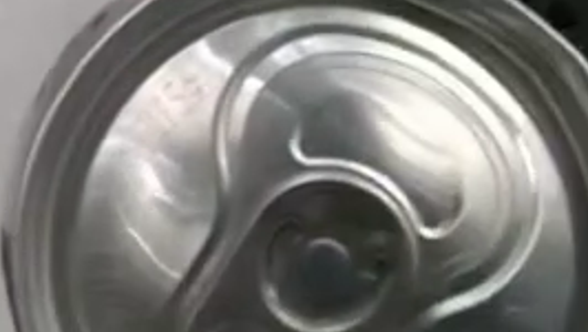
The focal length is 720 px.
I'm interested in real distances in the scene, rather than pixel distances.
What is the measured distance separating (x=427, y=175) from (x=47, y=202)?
1.41 inches

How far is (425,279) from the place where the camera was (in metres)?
0.069

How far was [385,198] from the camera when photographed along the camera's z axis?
0.068 metres

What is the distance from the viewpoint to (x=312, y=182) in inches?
2.65

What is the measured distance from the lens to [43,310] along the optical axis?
0.219 ft

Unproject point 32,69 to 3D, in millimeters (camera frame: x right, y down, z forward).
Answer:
(-124, -45, 322)

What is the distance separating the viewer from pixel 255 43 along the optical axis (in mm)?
68

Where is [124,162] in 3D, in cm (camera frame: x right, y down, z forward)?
(-1.6, 0.0, 6.7)

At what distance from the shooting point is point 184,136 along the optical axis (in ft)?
0.221

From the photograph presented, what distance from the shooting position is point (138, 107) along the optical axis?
6.7cm

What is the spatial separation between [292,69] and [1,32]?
283 mm

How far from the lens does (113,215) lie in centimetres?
6.8

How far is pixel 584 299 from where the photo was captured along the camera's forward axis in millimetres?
72

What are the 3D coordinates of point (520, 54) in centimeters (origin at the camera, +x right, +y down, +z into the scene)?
(2.0, -1.0, 7.0)

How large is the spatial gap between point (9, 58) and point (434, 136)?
0.937 feet

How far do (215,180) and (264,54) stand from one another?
1.3 centimetres
